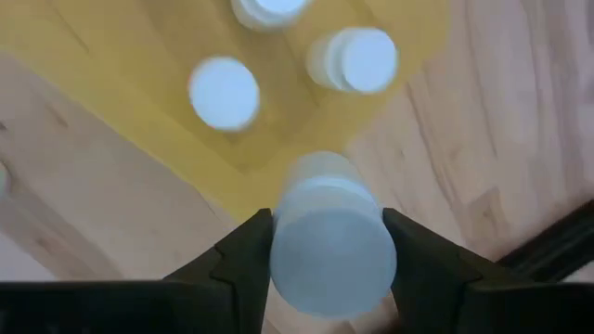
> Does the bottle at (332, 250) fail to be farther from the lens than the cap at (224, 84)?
Yes
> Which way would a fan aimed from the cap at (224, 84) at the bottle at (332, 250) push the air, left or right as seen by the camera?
Right
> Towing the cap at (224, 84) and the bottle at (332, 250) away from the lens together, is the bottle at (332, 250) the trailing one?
Yes
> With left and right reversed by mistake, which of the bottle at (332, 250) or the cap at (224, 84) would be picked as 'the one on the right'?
The cap
